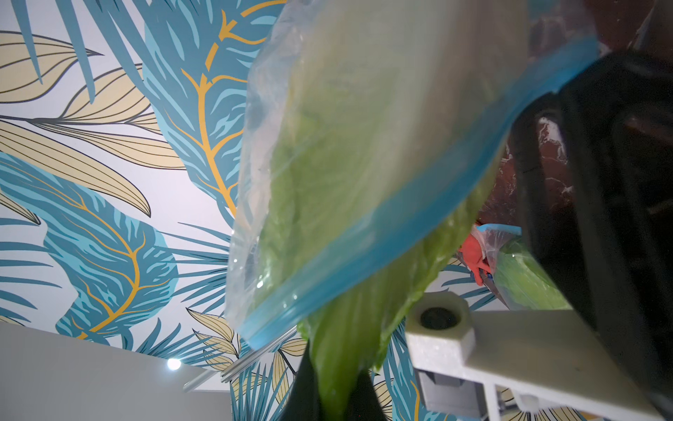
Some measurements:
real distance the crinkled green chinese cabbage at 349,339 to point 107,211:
58.3 cm
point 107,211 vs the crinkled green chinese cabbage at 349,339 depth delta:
38.4 cm
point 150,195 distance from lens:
47.2 cm
